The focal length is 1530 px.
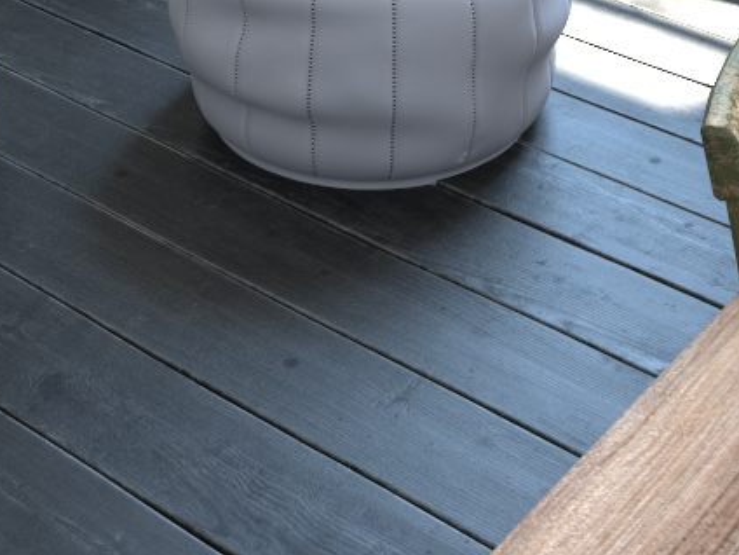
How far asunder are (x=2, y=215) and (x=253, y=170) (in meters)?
0.36

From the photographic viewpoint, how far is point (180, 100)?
2.49 m

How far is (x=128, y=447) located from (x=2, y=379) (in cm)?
20

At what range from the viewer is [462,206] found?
2.25m

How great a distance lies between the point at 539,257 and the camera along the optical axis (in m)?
2.15

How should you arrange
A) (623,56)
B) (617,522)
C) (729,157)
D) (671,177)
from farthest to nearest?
(623,56)
(671,177)
(729,157)
(617,522)

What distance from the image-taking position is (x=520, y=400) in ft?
6.28

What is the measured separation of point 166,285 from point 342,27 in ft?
1.35

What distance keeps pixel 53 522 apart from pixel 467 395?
492 millimetres

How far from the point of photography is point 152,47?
2.63 meters

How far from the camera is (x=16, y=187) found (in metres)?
2.29

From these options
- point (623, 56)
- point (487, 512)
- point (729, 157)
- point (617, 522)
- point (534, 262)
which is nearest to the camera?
point (617, 522)

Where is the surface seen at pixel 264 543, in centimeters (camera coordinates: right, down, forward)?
(-11, 27, 174)

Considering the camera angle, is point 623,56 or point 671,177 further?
point 623,56

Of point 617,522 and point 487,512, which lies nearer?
point 617,522

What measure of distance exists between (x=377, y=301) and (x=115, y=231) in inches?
15.6

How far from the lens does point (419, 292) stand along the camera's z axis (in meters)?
2.09

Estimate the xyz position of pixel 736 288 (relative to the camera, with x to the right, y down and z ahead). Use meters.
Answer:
(0.49, 0.02, 2.08)

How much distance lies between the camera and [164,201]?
227 cm

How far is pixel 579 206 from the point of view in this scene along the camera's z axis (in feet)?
7.36

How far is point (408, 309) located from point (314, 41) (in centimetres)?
39

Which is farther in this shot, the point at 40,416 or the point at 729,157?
the point at 40,416

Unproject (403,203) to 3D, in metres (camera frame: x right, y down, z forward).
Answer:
(0.05, -0.11, 2.25)
